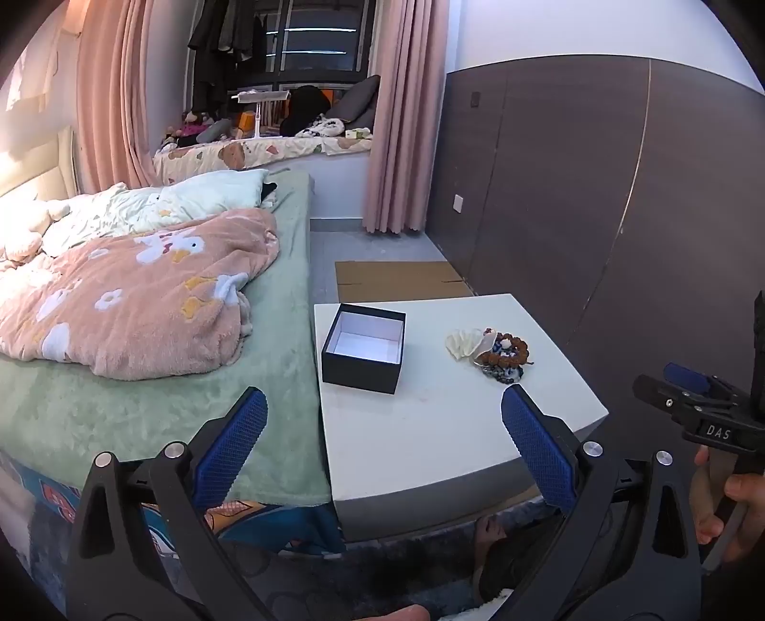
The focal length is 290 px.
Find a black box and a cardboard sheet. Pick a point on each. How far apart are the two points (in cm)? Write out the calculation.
Black box: pixel (357, 363), depth ≈ 37.9 cm
Cardboard sheet: pixel (362, 281), depth ≈ 150.5 cm
Gap in the image plane ≈ 21.3 cm
Depth gap = 150.5 - 37.9 = 112.6 cm
Distance = √(gap in the image plane² + depth gap²) = √(21.3² + 112.6²) = 114.6 cm
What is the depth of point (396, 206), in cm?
184.9
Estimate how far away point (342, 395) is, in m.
0.393
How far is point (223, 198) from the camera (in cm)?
83.7
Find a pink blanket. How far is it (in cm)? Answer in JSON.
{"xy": [155, 305], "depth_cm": 37.9}
